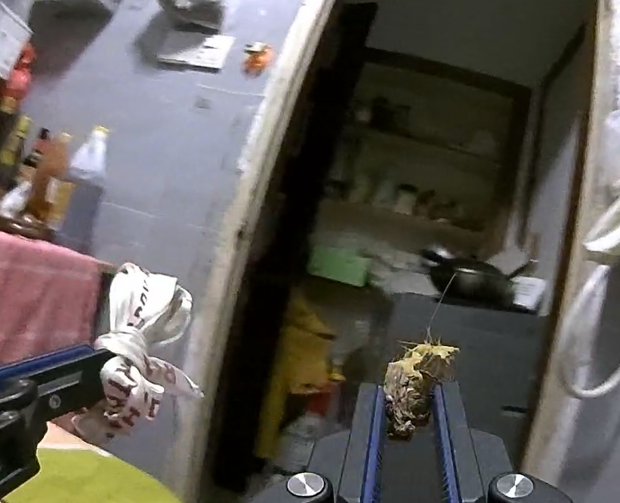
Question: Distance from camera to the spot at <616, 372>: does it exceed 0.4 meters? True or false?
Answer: True

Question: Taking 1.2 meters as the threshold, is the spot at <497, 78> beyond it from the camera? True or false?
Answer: True

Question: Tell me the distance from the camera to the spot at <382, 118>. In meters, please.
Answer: 2.25 meters

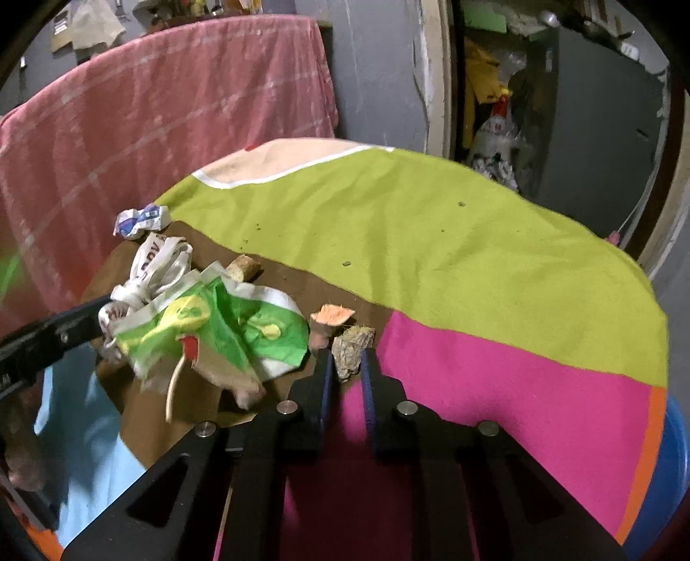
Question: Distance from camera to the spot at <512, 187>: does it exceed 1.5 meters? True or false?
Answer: False

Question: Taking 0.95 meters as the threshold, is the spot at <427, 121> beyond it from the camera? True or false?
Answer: False

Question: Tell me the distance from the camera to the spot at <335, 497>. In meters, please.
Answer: 0.08 meters

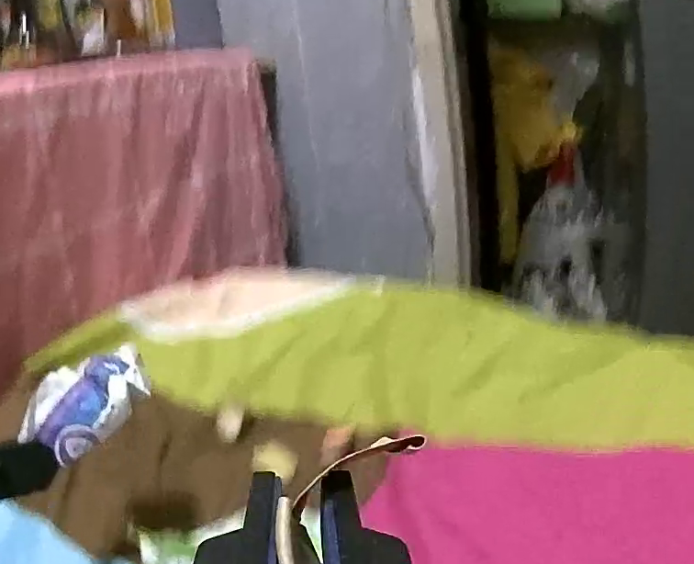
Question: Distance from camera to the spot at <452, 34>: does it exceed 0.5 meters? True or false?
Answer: True

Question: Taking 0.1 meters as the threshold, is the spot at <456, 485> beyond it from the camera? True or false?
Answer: True

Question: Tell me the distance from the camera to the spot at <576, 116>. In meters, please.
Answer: 1.58 meters

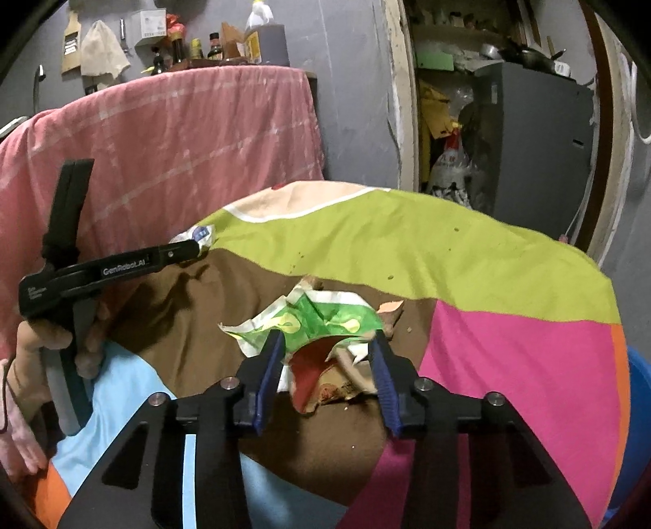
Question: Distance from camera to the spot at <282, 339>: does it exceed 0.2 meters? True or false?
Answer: False

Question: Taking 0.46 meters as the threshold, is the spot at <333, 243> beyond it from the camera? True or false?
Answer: False

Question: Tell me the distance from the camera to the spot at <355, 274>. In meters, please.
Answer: 0.21 meters

